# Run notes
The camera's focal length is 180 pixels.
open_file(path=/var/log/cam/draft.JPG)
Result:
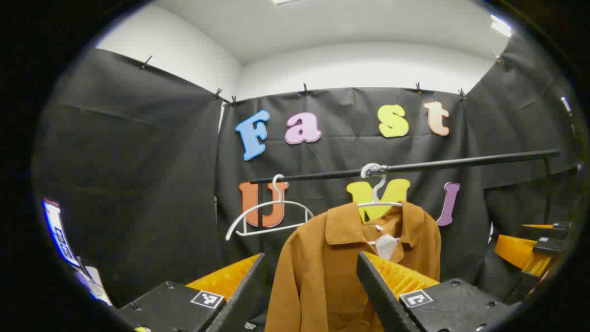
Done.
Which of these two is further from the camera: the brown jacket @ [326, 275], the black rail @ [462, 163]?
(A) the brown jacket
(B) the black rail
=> A
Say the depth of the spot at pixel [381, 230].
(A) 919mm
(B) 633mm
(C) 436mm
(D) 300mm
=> D
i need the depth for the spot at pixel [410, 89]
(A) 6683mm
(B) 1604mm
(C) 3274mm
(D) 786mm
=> D
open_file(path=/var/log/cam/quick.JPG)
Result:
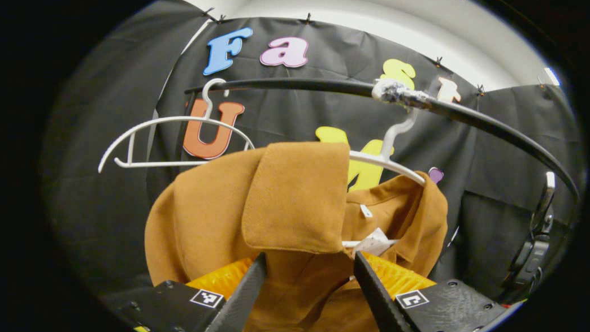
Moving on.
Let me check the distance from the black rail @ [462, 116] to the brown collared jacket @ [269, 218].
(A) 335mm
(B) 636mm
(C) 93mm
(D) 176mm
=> D
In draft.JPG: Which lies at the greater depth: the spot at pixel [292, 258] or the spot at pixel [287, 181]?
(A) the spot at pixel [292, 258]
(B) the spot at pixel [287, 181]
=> B
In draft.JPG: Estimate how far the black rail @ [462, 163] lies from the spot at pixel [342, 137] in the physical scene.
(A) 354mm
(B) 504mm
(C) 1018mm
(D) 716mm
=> D
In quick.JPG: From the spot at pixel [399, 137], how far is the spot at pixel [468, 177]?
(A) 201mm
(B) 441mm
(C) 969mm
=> B
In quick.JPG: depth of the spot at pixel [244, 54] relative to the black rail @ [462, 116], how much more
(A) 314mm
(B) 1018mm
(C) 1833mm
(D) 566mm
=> D
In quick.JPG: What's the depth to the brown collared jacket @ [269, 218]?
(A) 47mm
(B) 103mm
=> B
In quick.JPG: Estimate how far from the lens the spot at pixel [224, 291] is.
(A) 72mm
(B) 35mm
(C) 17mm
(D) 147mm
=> A
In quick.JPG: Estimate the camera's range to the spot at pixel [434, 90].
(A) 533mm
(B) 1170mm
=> A
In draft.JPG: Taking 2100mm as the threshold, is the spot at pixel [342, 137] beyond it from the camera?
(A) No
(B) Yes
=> A
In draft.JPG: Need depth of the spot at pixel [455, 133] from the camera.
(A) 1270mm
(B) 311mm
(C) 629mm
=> C
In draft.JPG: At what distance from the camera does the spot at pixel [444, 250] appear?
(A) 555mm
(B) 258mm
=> A
